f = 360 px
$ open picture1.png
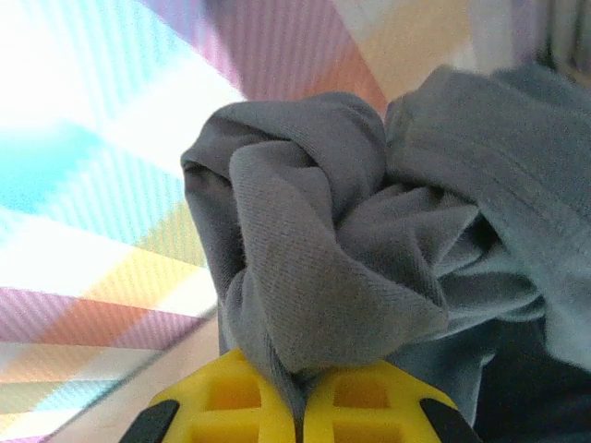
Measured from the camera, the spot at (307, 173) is 82 mm away.
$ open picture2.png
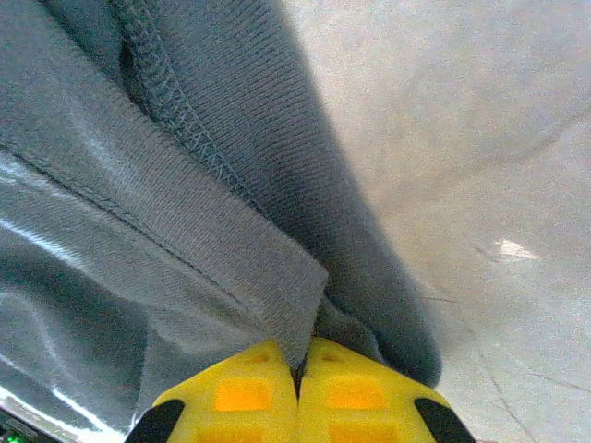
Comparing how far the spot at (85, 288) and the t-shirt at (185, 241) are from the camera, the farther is the spot at (85, 288).
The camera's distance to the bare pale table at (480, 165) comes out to 61 mm.
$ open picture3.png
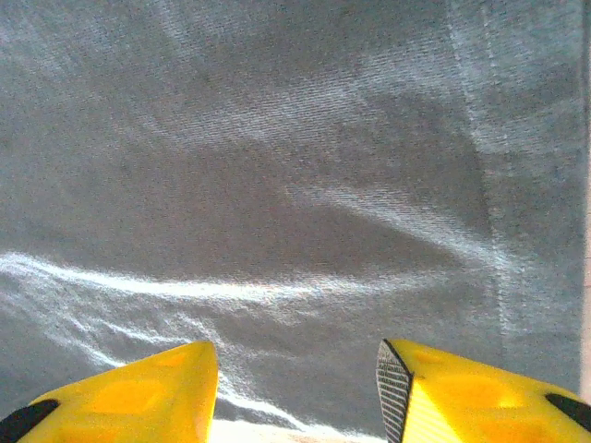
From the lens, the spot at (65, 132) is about 131 mm away.
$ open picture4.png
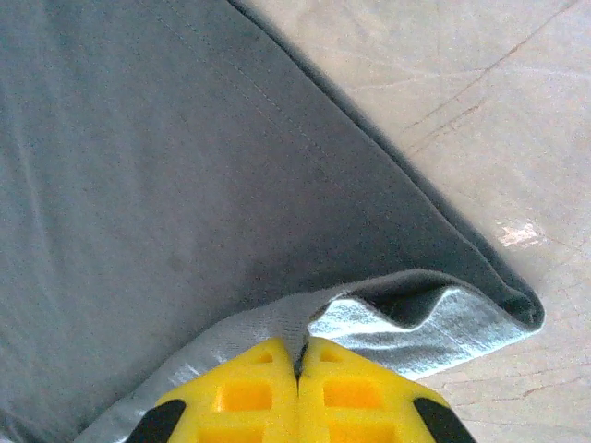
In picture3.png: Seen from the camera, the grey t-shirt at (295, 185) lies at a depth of 114 mm.
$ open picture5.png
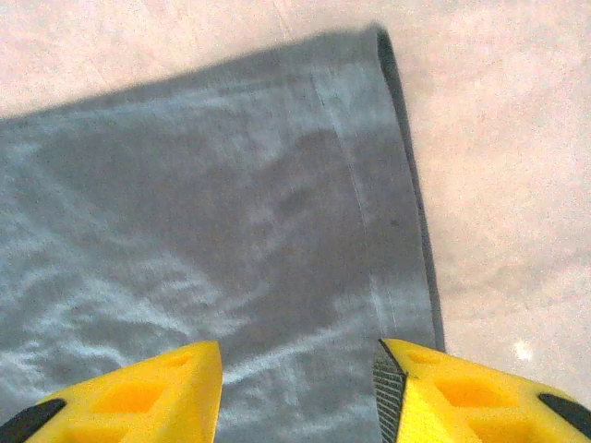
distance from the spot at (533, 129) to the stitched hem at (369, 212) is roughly 62 mm
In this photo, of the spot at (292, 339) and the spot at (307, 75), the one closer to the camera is the spot at (307, 75).
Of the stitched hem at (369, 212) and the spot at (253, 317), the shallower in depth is the stitched hem at (369, 212).
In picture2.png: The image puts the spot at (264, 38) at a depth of 62 mm.
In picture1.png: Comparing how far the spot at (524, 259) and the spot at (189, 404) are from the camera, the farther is the spot at (524, 259).
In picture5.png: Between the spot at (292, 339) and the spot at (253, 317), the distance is 21 mm.
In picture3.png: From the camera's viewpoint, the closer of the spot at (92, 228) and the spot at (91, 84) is the spot at (91, 84).
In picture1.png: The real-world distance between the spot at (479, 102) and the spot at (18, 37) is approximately 228 mm.
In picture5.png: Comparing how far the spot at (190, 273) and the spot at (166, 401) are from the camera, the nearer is the spot at (166, 401).
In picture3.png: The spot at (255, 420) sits 199 mm from the camera.
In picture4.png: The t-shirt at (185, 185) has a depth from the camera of 164 mm.
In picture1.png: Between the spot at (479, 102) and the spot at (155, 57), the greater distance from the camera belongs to the spot at (155, 57).
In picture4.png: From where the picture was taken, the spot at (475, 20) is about 100 mm away.
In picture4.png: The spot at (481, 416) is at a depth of 186 mm.
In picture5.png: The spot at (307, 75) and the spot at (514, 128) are 75 mm apart.
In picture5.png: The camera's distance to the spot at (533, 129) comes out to 122 mm.
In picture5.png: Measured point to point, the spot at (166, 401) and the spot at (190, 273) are 113 mm apart.
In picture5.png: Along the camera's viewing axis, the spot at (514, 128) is 124 mm out.
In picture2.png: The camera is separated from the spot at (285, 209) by 78 mm.
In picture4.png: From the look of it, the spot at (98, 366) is 285 mm from the camera.
